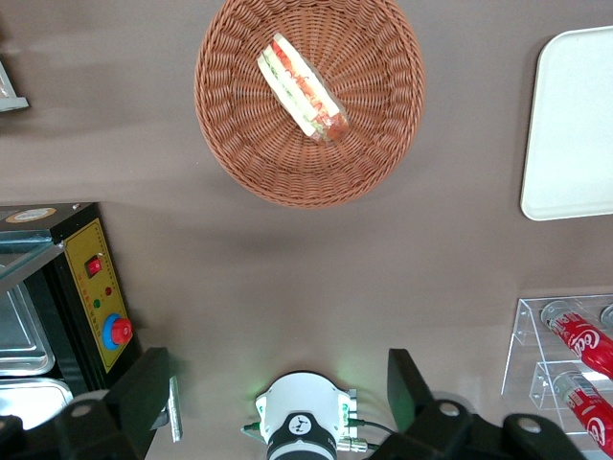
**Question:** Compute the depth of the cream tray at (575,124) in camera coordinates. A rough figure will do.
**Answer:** 53cm.

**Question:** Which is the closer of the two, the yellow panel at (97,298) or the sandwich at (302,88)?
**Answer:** The sandwich.

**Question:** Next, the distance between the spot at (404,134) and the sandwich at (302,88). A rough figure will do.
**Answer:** 15cm.

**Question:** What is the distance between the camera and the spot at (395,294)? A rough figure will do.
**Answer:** 65cm.

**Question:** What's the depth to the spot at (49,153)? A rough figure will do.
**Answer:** 56cm.

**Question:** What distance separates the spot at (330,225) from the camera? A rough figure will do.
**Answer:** 60cm.

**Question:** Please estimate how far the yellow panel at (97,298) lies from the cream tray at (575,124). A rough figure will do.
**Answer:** 76cm.

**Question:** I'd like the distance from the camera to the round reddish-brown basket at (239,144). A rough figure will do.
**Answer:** 53cm.

